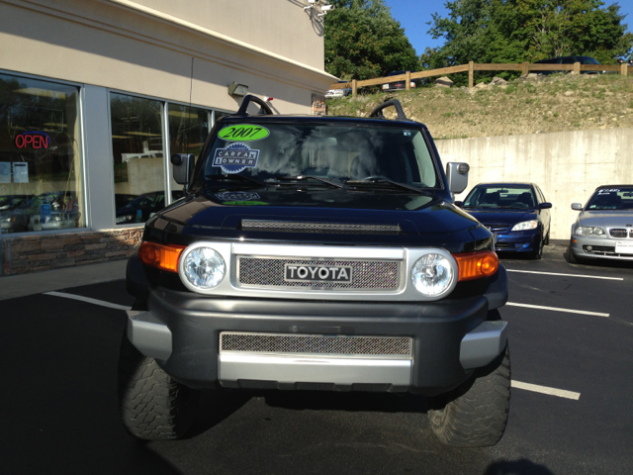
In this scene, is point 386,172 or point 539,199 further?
point 539,199

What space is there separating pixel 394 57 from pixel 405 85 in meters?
21.3

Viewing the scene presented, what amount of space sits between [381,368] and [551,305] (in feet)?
16.4

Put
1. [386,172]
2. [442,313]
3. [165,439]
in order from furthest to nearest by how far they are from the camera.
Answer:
[386,172] → [165,439] → [442,313]

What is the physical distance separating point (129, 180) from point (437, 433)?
28.2 ft

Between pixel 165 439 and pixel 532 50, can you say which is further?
pixel 532 50

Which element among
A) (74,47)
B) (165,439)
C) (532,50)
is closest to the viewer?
(165,439)

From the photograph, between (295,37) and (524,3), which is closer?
(295,37)

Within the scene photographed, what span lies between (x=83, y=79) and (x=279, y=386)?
8292mm

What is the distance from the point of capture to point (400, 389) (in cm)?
226

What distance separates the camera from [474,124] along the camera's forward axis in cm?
2480

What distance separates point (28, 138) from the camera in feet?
27.0

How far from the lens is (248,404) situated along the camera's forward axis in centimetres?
335

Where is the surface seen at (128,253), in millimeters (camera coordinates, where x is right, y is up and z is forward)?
(-3573, -309, 9664)

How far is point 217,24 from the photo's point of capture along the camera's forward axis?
38.8 feet

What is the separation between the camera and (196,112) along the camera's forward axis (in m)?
11.5

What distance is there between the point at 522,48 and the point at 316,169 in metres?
46.9

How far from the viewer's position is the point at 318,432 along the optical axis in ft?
9.74

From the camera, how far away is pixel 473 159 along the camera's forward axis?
1619 cm

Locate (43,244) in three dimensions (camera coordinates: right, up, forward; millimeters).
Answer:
(-4390, -119, 8180)

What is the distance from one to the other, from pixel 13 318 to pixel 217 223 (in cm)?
420

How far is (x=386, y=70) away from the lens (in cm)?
4850

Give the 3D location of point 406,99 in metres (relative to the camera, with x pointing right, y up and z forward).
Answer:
(4.79, 7.39, 27.30)
